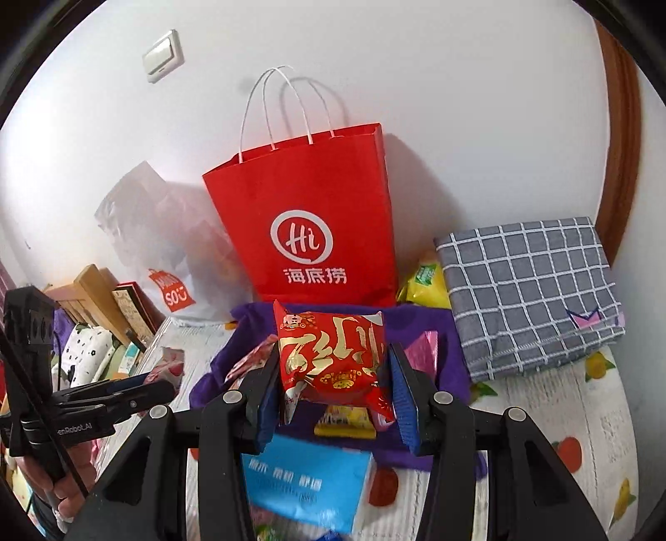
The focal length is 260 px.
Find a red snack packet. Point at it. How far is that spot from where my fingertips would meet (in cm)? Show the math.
Where the fingertips would meet: pixel (340, 353), depth: about 12.9 cm
Red snack packet: pixel (331, 356), depth: about 9.2 cm
Ahead = object depth - fingertip depth = 9.2 - 12.9 = -3.7 cm
Right of the fingertips: about -0.4 cm
Down from the fingertips: about -1.0 cm
Total distance = sqrt(ahead^2 + right^2 + down^2) = sqrt((-3.7)^2 + (-0.4)^2 + (-1.0)^2) = 3.9 cm
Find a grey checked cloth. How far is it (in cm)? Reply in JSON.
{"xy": [535, 303], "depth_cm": 29.8}
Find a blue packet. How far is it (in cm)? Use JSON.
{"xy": [304, 481], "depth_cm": 18.5}
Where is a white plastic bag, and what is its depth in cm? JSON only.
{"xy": [177, 249], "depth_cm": 33.1}
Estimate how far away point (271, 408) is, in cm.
8.0
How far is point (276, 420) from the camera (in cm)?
8.4
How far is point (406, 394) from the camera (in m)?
0.08
